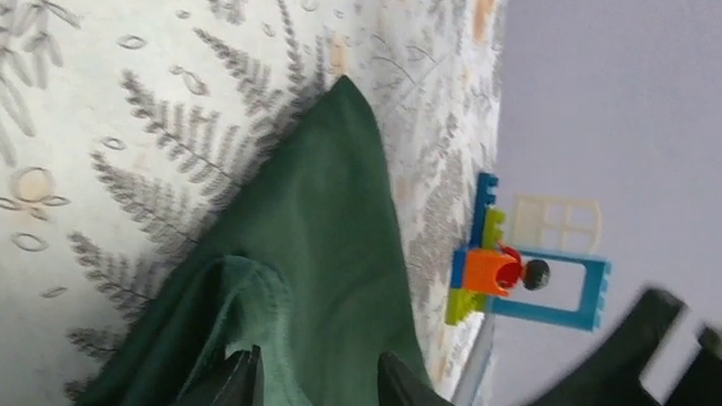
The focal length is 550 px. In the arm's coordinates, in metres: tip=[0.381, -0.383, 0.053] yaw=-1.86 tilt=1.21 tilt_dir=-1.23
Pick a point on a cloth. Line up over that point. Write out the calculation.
Cloth: pixel (288, 283)
Going straight down, the gripper lands at: (232, 339)
Error right in the picture ≈ 0.033 m
Error up in the picture ≈ 0.008 m
Picture right, in the arm's axes = (cos(yaw), sin(yaw)) = (cos(-1.86), sin(-1.86)) = (-0.285, -0.958)
Picture up, in the arm's axes = (-sin(yaw), cos(yaw)) = (0.958, -0.285)
Move = error right × picture right + error up × picture up = 0.033 × (-0.285, -0.958) + 0.008 × (0.958, -0.285) = (-0.002, -0.034) m
New position = tip + move = (0.381, -0.383) + (-0.002, -0.034) = (0.379, -0.417) m
Distance to move = √((-0.002)² + (-0.034)²) = 0.034 m
Already lined up (within 0.02 m)? 0.034 ≥ 0.02, so no
